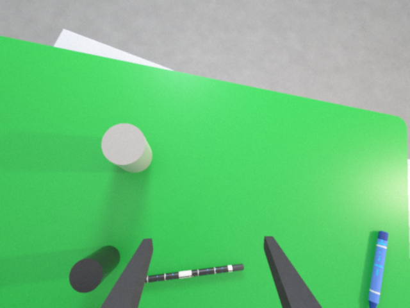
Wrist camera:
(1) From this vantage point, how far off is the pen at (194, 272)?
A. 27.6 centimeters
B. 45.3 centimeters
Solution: A
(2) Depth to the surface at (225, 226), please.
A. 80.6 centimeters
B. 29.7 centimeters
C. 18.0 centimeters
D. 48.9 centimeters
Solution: B
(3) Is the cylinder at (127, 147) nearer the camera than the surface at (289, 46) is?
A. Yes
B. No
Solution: A
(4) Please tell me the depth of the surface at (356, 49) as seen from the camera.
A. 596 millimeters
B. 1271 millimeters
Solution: B
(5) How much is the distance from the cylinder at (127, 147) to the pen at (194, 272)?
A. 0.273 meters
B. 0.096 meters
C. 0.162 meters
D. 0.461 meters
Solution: C
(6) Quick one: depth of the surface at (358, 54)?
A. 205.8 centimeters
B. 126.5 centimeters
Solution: B
